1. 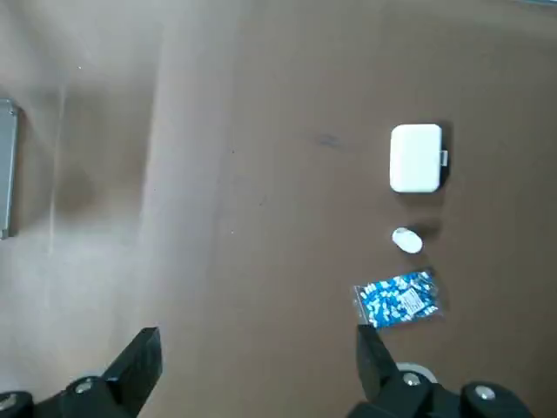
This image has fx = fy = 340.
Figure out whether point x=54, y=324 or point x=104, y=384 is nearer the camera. point x=104, y=384
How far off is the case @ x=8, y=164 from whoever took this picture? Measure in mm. approx. 583 mm
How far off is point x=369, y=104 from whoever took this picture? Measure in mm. approx. 559 mm
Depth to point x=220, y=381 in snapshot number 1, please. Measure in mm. approx. 637 mm
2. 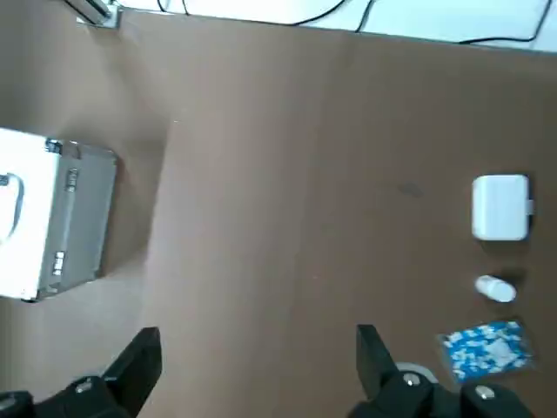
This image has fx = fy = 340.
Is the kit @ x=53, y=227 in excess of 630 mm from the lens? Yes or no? no
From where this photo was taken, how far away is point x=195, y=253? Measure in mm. approx. 626 mm
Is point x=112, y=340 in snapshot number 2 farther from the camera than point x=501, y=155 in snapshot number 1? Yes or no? yes
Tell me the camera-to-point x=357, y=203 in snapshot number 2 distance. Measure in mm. approx. 599 mm
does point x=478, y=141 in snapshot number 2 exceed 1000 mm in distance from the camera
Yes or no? no
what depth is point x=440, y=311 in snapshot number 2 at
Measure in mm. approx. 590 mm
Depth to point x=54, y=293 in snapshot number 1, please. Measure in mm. approx. 629 mm
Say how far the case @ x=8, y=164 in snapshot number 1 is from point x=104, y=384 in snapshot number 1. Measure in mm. approx. 655 mm
